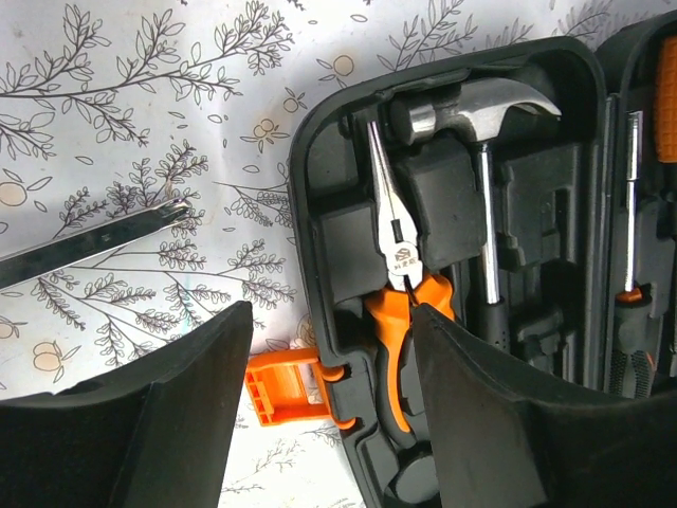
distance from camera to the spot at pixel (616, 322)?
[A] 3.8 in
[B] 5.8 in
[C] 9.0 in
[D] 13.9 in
C
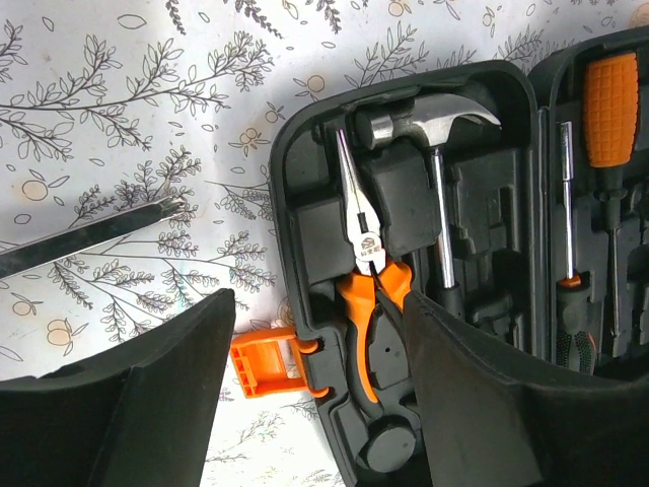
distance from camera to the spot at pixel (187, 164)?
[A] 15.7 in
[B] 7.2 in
B
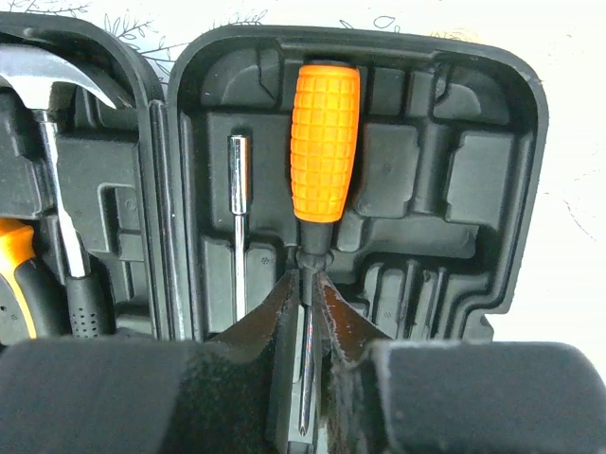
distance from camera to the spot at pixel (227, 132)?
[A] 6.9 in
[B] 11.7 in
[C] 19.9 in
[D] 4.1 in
A
